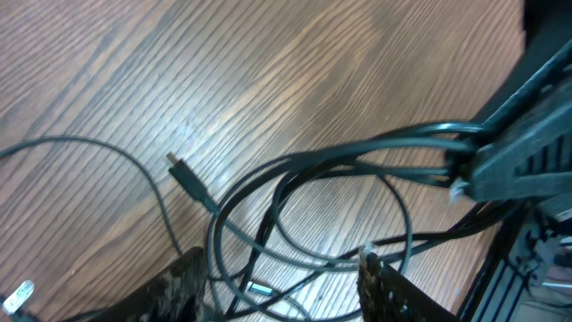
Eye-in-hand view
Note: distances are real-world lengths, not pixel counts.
Euclidean distance point x=102, y=190 to point x=543, y=141 = 28.5 centimeters.
point x=401, y=116 ↔ point x=76, y=237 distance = 35.5 centimeters.
farther from lens, point x=401, y=116 or point x=488, y=165 = Point x=401, y=116.
depth at point x=100, y=231 = 24.2 centimeters.
est. distance point x=100, y=231 to point x=488, y=165 = 27.3 centimeters.
